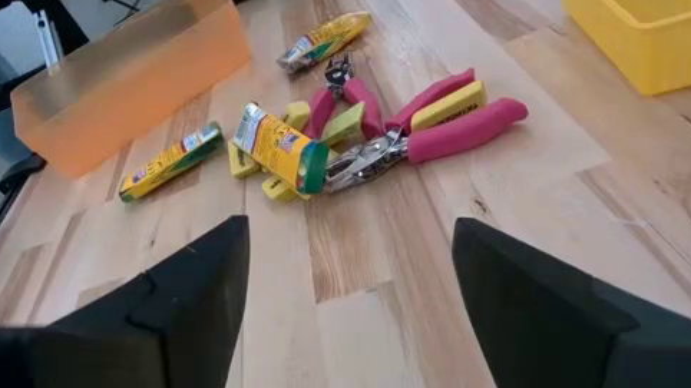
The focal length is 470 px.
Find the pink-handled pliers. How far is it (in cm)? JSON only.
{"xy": [462, 133], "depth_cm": 28.6}
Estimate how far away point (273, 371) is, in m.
0.230
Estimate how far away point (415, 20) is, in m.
0.439
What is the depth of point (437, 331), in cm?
21.4
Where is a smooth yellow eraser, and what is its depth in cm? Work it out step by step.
Pixel: (466, 99)
Endpoints: (412, 127), (485, 91)
Size in the image = sqrt((485 - 412)^2 + (127 - 91)^2) = 81 px
Real size ≈ 5.3 cm
Depth = focal length * real size / size in the image = 470 * 5.3 / 81 = 30.8 cm
